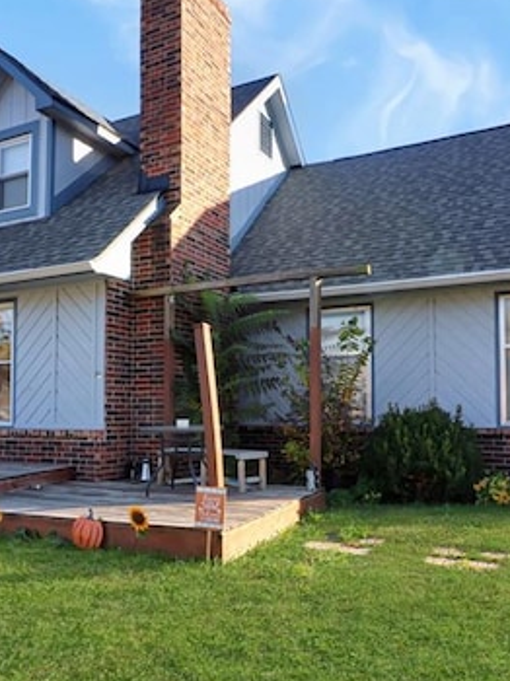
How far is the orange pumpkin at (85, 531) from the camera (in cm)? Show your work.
Edge pixels: (87, 509), (87, 550)
Physical size ≈ 34.4 cm
Size in the image = 550 − 509 = 41 px
Focal length ≈ 680 px
Distance = focal length × physical size / size in the image = 680 × 34.4 / 41 = 570.5 cm
